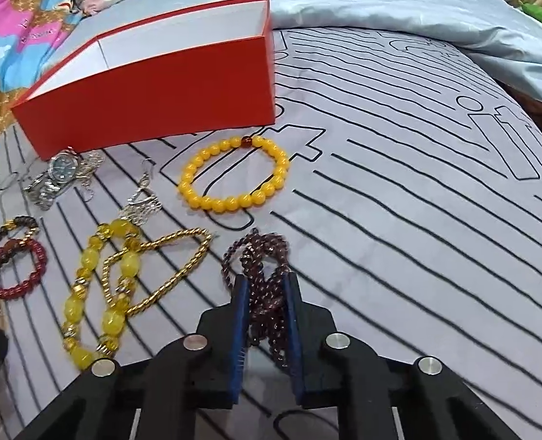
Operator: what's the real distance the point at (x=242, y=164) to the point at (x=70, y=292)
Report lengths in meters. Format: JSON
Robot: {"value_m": 0.130}
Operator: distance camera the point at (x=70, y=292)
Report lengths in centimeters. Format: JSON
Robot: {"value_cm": 13.9}
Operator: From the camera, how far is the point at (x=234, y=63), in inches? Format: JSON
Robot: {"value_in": 6.6}
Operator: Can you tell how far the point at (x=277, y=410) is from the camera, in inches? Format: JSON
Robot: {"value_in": 3.9}
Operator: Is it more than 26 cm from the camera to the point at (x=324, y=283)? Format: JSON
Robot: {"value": false}
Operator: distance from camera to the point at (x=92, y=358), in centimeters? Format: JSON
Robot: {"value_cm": 11.2}
